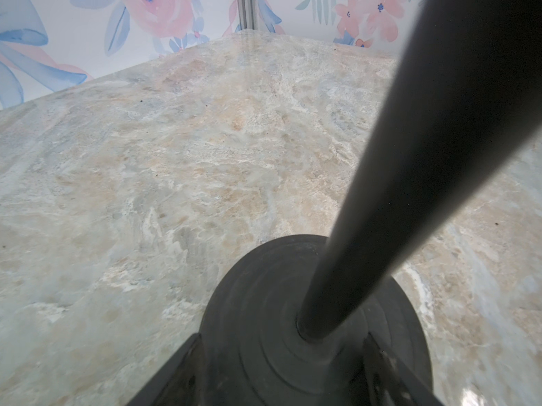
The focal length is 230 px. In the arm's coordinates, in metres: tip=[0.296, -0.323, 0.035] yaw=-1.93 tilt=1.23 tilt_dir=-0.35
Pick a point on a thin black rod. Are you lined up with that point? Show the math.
Thin black rod: at (498, 61)
Going straight down, the gripper lands at: (286, 348)
Gap right in the picture ≈ 0.028 m
Gap up in the picture ≈ 0.000 m
Picture right, in the arm's axes = (cos(yaw), sin(yaw)) = (cos(-1.93), sin(-1.93)) = (-0.352, -0.936)
Picture up, in the arm's axes = (-sin(yaw), cos(yaw)) = (0.936, -0.352)
Move = gap right · picture right + gap up · picture up = 0.028 · (-0.352, -0.936) + 0.000 · (0.936, -0.352) = (-0.010, -0.026) m
New position = tip + move = (0.296, -0.323) + (-0.010, -0.026) = (0.286, -0.349) m
Length of the move = √((-0.010)² + (-0.026)²) = 0.028 m
Lined up (within 0.02 m)? 0.028 ≥ 0.02, so no
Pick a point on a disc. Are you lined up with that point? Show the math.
Disc: at (267, 372)
Going straight down, the gripper lands at: (286, 348)
Gap right in the picture ≈ -0.008 m
Gap up in the picture ≈ -0.008 m
Picture right, in the arm's axes = (cos(yaw), sin(yaw)) = (cos(-1.93), sin(-1.93)) = (-0.352, -0.936)
Picture up, in the arm's axes = (-sin(yaw), cos(yaw)) = (0.936, -0.352)
Move = gap right · picture right + gap up · picture up = -0.008 · (-0.352, -0.936) + (-0.008) · (0.936, -0.352) = (-0.005, 0.010) m
New position = tip + move = (0.296, -0.323) + (-0.005, 0.010) = (0.291, -0.313) m
Length of the move = √((-0.005)² + 0.010²) = 0.011 m
Lined up (within 0.02 m)? 0.011 < 0.02, so yes
